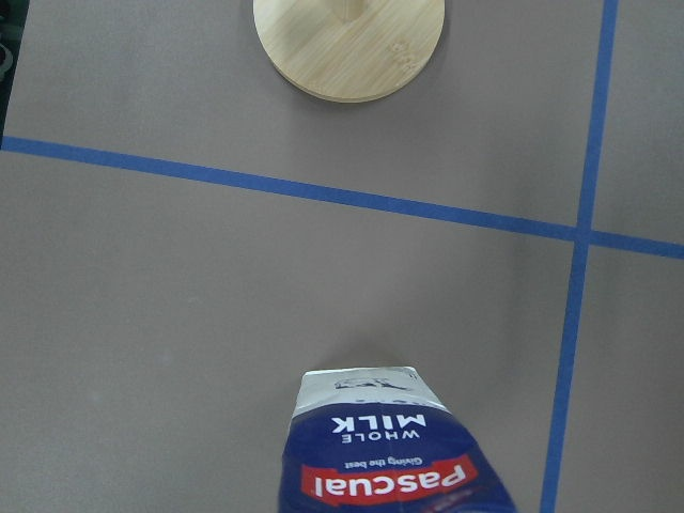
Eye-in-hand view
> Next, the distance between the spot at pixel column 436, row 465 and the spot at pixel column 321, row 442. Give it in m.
Roughly 0.044 m.
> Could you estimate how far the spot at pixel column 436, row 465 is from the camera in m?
Roughly 0.172 m.
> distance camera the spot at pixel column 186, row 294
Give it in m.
Roughly 0.327 m.
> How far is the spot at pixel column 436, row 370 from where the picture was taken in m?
Roughly 0.330 m.
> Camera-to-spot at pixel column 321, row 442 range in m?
Roughly 0.189 m.
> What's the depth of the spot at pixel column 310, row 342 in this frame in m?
Roughly 0.328 m.
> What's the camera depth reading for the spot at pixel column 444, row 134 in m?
Roughly 0.338 m.
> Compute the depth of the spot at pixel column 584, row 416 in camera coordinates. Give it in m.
Roughly 0.331 m.
